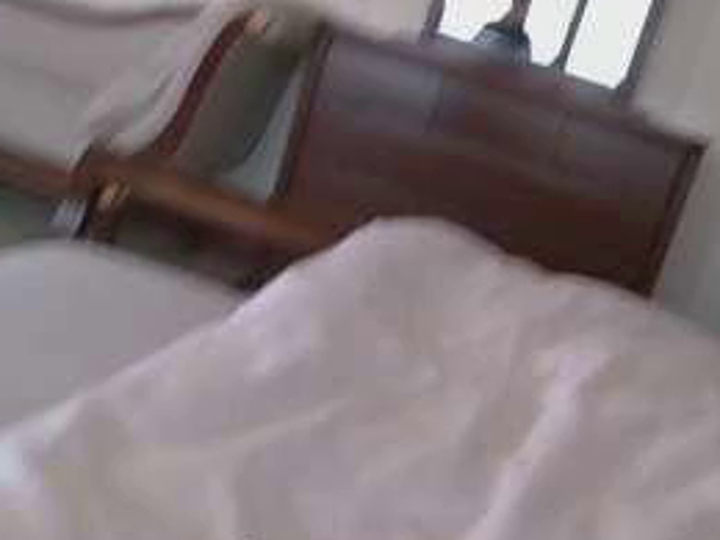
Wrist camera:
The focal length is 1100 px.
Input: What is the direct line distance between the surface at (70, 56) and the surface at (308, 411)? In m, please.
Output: The Euclidean distance from the surface at (70, 56) to the surface at (308, 411) measures 3.135 m.
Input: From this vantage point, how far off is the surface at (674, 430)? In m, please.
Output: The camera sees the surface at (674, 430) at a depth of 0.981 m.
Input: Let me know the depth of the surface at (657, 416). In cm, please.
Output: The camera is separated from the surface at (657, 416) by 100.5 cm.
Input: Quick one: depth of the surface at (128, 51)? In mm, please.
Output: The surface at (128, 51) sits 3636 mm from the camera.
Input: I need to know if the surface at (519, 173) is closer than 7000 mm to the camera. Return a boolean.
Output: True
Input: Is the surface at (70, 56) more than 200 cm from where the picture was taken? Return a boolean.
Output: True
